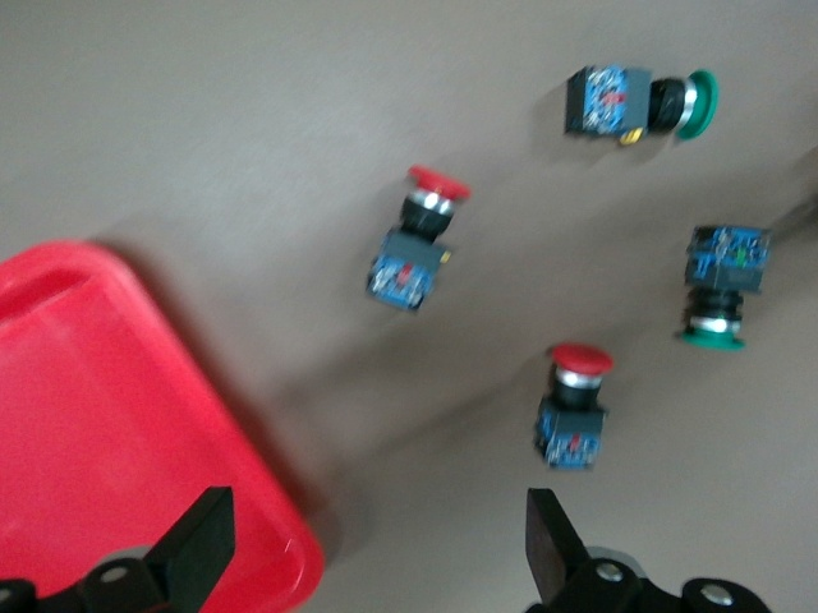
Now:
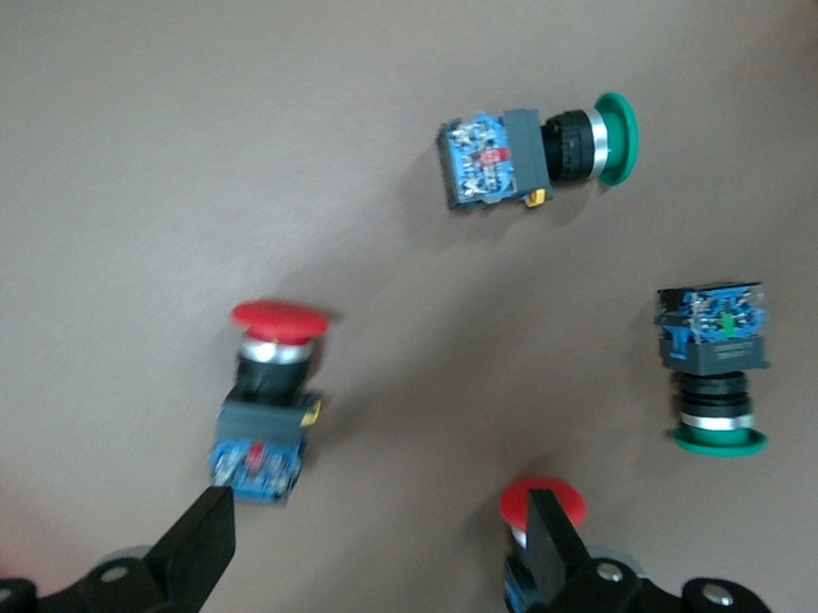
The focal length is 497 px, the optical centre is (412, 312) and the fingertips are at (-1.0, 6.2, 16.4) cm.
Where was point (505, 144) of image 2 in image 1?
[624, 92]
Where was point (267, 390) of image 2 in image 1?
[424, 230]
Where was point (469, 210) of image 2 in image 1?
[580, 136]
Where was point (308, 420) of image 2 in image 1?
[444, 258]
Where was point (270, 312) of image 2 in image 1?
[437, 173]
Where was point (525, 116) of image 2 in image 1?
[642, 74]
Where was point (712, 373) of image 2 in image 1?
[721, 289]
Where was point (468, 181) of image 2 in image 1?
[591, 113]
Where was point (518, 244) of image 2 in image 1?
[607, 170]
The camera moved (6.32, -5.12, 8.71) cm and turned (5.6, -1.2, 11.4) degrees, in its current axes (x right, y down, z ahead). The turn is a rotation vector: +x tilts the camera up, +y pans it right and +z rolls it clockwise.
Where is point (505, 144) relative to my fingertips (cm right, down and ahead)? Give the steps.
Match in image 1: (624, 92)
Lens distortion: small
With the camera's turn undone = (624, 92) rotated by (-5.6, 1.2, -11.4) degrees = (586, 109)
Parallax in x = 586 − 505 = 81 px
Pixels from centre = 586 − 412 = 174 px
Depth = (focal length × move right − pixels from centre × move ahead) / parallax = (497 × 6.32 − 174 × 8.71) / 81 = (3141.04 − 1515.54) / 81 = 1625.5 / 81 = 20.1 cm
Right of the camera = (x − centre x) × depth / focal length = (505 − 412) × 20.1 / 497 = 3.8 cm
Down from the camera = (y − centre y) × depth / focal length = (144 − 312) × 20.1 / 497 = -6.8 cm
Offset = (right, down, depth) − fingertips = (3.8, -6.8, 20.1) − (-1.0, 6.2, 16.4) = (4.8, -13.0, 3.7) cm
If I closed now, would that point be between the fingertips? no
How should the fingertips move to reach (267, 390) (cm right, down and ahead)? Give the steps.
Match in image 1: (424, 230)
Lens distortion: small
With the camera's turn undone = (424, 230) rotated by (-5.6, 1.2, -11.4) degrees = (423, 277)
Parallax in x = 423 − 267 = 156 px
Pixels from centre = 423 − 412 = 11 px
Depth = (focal length × move right − pixels from centre × move ahead) / parallax = (497 × 6.32 − 11 × 8.71) / 156 = (3141.04 − 95.81) / 156 = 3045.23 / 156 = 19.5 cm
Right of the camera = (x − centre x) × depth / focal length = (267 − 412) × 19.5 / 497 = -5.7 cm
Down from the camera = (y − centre y) × depth / focal length = (390 − 312) × 19.5 / 497 = 3.1 cm
Offset = (right, down, depth) − fingertips = (-5.7, 3.1, 19.5) − (-1.0, 6.2, 16.4) = (-4.7, -3.1, 3.1) cm
If I closed now, would that point be between the fingertips? no
